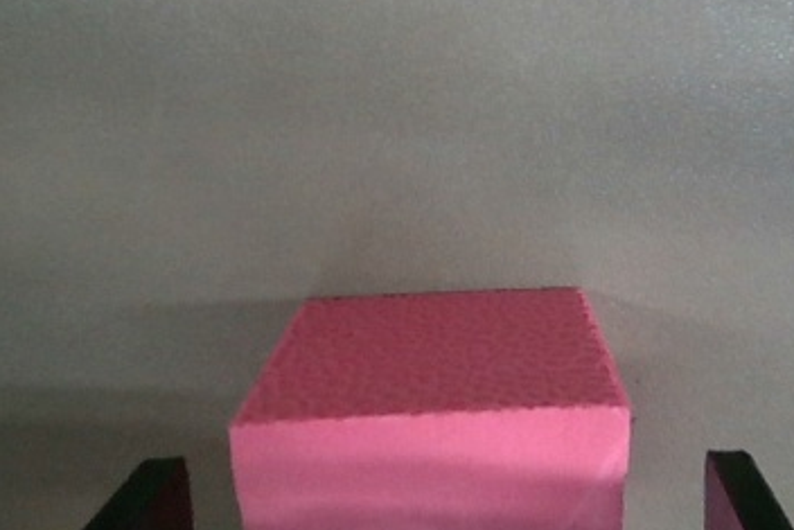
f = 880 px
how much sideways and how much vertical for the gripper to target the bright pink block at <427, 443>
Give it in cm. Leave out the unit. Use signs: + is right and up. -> -0.1, 2.2
